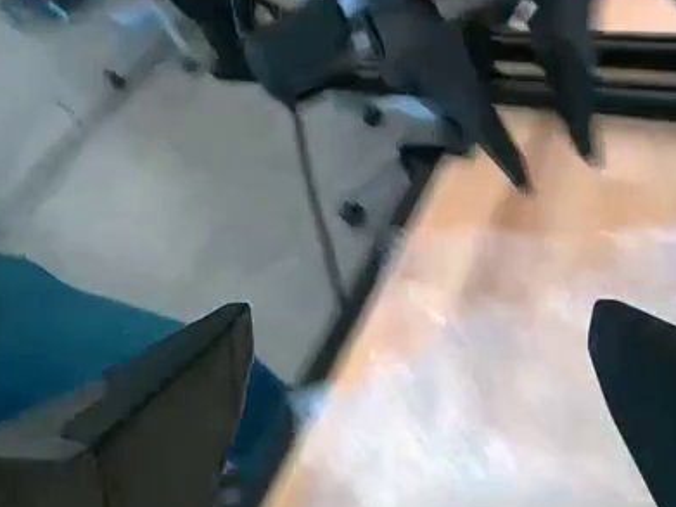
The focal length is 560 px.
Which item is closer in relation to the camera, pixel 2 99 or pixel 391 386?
pixel 391 386

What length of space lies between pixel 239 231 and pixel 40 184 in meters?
0.888

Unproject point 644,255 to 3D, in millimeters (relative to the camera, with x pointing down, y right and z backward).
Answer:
(1, 182, -319)

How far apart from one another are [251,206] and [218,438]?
1.504m

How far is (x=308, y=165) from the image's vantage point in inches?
63.05

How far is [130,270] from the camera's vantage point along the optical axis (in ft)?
5.127

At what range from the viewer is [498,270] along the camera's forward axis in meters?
0.346

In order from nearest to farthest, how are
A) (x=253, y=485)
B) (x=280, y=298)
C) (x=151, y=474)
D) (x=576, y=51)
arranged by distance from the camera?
(x=151, y=474) → (x=576, y=51) → (x=253, y=485) → (x=280, y=298)

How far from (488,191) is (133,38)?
7.968 feet

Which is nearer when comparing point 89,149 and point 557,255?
point 557,255

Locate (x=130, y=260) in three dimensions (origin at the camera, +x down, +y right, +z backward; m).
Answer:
(0.017, -0.567, -1.592)

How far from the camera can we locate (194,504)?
8.2 cm

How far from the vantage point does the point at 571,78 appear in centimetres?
22.0

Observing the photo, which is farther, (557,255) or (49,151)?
(49,151)

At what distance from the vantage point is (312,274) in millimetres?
1358

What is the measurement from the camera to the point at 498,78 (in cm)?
42.8

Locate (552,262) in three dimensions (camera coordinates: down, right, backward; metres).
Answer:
(0.005, 0.133, -0.337)

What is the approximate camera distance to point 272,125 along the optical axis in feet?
5.769

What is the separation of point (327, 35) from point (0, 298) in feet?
1.763

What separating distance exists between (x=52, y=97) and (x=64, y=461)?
8.619 ft

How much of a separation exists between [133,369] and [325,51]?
166 mm

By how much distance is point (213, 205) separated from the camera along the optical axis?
161.9 centimetres

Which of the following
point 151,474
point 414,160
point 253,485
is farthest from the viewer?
point 414,160
